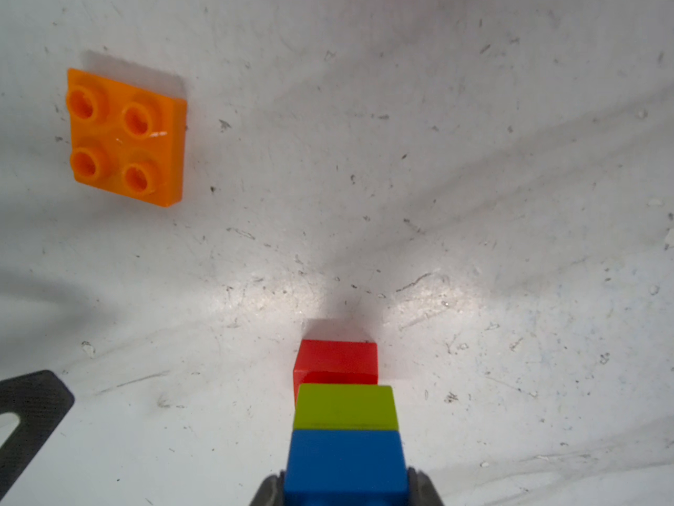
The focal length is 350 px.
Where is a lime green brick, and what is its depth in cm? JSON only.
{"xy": [335, 406], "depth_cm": 10.8}
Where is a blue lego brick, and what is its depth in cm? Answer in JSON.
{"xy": [345, 479], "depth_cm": 8.6}
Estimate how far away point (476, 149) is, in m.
0.11
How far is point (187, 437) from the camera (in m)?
0.17
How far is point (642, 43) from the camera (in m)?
0.10
